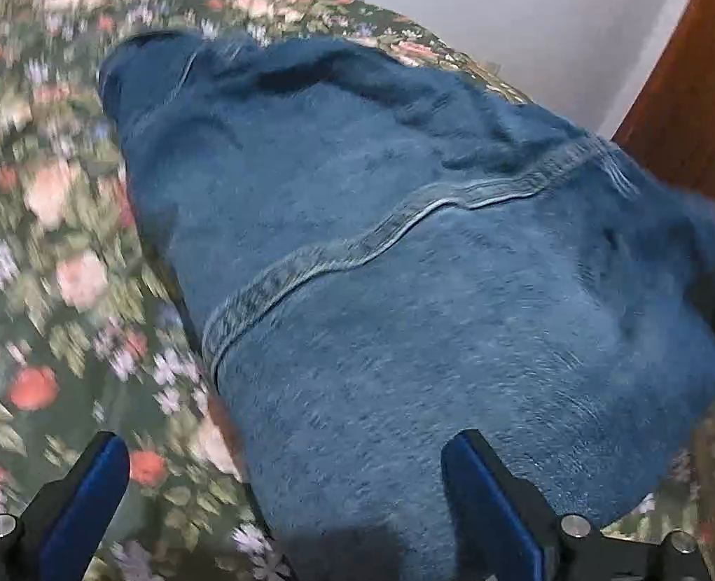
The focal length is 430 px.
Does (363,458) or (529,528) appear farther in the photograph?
(363,458)

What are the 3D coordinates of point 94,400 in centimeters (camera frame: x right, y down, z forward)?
(-13.3, 5.5, 18.5)

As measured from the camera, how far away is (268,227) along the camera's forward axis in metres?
0.155

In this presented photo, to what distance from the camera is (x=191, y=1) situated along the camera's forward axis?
42.1 cm

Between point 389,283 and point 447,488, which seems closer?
point 447,488

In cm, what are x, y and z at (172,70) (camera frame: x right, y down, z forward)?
(-9.5, -12.2, 19.6)

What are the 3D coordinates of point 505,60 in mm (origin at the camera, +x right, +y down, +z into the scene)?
(654, -962, 1555)

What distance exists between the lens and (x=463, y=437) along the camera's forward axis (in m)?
0.104

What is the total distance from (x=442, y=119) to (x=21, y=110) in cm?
33.1

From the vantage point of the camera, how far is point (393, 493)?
109 millimetres

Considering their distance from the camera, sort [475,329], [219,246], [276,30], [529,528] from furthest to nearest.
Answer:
[276,30], [219,246], [475,329], [529,528]

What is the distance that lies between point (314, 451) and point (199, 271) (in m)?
0.081

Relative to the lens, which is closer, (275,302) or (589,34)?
(275,302)

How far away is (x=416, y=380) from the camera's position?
12.3 cm

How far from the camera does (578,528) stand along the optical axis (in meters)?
0.068

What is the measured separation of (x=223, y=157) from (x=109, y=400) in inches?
5.25

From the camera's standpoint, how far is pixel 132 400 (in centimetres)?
18.8

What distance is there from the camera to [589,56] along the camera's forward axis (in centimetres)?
157.8

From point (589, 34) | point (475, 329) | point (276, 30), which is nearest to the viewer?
point (475, 329)

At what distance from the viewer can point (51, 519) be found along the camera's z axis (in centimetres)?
5.7

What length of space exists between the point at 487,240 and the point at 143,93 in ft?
0.638

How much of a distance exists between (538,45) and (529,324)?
1.889 metres

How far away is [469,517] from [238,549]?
0.336ft
